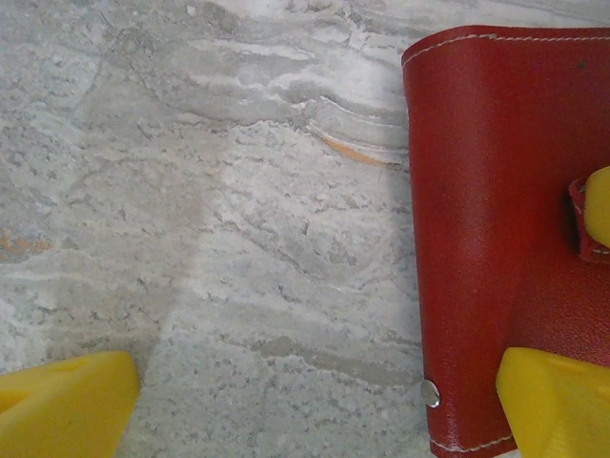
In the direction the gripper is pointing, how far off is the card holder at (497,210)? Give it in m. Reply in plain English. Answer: For the fingertips to be even with the card holder at (497,210), the arm must advance 0.014 meters.
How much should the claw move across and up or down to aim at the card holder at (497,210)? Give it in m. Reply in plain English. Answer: You point straight at the card holder at (497,210) after moving 0.043 meters right and 0.037 meters up.
